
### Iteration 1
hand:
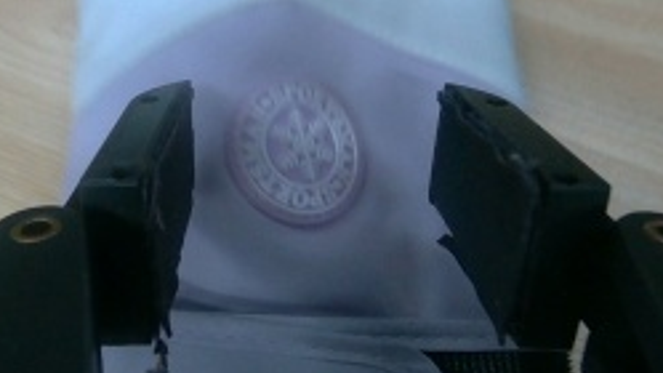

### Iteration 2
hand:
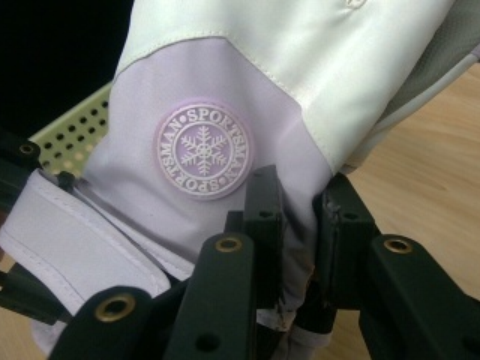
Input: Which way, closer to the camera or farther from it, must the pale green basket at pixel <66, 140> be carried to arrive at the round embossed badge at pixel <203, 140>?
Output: closer
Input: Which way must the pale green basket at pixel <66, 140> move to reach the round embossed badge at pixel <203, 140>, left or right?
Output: right
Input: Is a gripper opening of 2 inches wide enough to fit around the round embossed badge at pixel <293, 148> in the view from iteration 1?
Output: Yes.
